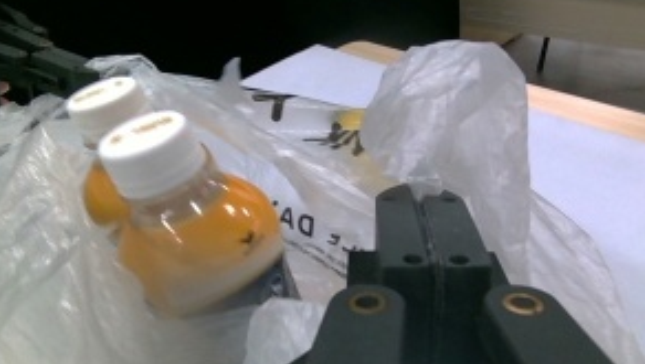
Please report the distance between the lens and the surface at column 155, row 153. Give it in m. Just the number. 0.156
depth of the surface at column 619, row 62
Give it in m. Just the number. 1.771
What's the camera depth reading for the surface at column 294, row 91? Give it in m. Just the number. 0.574
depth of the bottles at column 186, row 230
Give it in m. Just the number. 0.165
